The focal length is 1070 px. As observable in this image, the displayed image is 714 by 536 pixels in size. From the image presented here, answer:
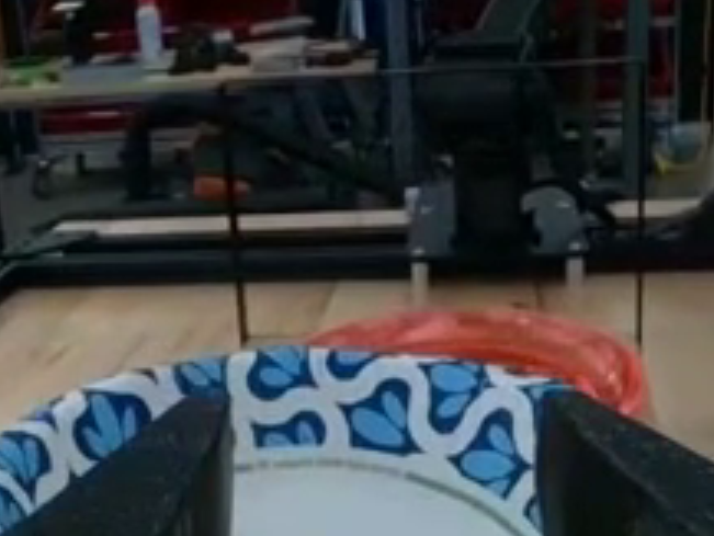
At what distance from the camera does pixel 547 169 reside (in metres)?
0.78

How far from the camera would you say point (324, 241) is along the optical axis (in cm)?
83.7

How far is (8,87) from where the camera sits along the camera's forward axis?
311.5 centimetres

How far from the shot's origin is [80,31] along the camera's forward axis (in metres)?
3.42

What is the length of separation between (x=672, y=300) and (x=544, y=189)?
12.4cm

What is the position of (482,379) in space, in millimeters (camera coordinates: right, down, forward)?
(39, 35, 337)

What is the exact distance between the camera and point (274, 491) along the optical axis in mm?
340

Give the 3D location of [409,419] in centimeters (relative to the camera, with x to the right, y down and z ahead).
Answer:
(1.6, 4.8, 34.4)

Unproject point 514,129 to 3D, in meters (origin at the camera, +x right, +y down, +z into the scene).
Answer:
(0.107, -0.094, 0.733)

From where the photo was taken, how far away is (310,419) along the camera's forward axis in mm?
347

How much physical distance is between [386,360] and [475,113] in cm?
40.7

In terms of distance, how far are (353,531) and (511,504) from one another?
0.159ft

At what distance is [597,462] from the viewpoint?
91 millimetres

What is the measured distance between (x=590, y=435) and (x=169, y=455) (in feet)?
0.12

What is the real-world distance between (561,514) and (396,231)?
74.1cm

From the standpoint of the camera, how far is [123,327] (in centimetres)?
72.4

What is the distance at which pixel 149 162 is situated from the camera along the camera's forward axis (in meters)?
3.00
